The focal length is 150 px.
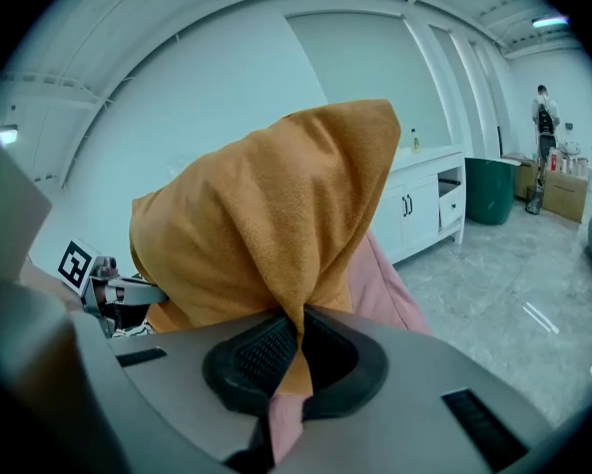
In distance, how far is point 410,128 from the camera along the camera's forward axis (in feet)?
3.606

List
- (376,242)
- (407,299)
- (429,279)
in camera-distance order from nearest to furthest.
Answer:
(407,299) < (376,242) < (429,279)

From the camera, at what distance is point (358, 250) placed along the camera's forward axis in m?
0.382

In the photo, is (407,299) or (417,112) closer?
(407,299)

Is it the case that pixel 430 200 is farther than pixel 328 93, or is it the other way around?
pixel 328 93

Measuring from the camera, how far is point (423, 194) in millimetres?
744

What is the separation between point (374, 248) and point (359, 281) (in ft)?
0.329

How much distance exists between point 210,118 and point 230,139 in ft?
0.864

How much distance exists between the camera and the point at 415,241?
874mm

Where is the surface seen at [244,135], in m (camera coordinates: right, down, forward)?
(-0.405, -0.784, 0.994)

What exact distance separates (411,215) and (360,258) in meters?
0.724

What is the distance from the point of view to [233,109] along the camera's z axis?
0.905 meters

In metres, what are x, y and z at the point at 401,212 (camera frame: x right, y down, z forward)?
(0.634, -0.146, 0.784)

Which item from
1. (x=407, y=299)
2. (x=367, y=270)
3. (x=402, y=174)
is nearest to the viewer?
(x=407, y=299)

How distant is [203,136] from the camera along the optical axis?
38.20 inches

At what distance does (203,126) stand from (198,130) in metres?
0.054

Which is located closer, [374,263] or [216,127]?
[374,263]

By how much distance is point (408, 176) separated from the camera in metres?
0.694

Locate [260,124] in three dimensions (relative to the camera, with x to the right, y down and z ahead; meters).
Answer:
(-0.279, -0.861, 0.970)

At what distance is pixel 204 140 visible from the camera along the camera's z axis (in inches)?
38.75

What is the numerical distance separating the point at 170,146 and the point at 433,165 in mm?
2008

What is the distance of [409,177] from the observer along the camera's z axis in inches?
27.46

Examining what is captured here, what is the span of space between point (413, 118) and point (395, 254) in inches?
57.70
